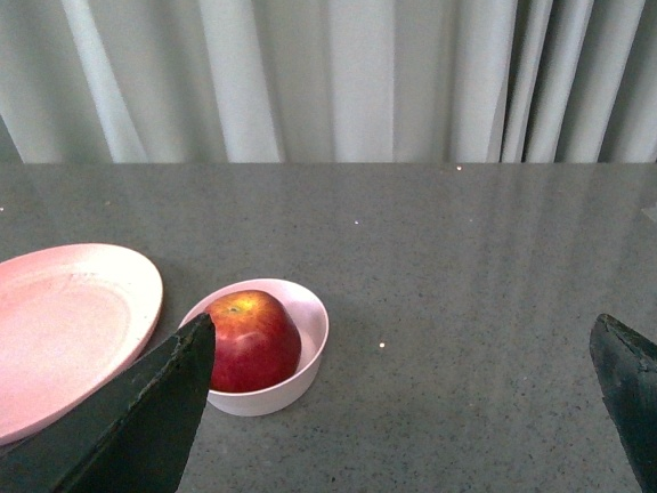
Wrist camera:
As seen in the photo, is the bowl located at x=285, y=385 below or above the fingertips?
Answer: below
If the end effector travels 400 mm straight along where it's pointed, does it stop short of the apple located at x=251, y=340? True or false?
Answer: false
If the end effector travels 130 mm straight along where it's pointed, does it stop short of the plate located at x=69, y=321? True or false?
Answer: true
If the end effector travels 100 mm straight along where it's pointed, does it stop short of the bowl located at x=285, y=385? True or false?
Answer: true
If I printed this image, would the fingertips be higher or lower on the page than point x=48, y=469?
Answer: higher
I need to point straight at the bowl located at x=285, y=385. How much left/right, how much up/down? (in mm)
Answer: 67 mm to the left and 201 mm down
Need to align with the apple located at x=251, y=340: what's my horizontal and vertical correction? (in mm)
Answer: 91 mm to the left and 168 mm down
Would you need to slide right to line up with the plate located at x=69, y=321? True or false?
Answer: false
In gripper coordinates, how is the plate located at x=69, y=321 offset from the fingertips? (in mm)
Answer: 291 mm to the left, 224 mm down and 247 mm forward
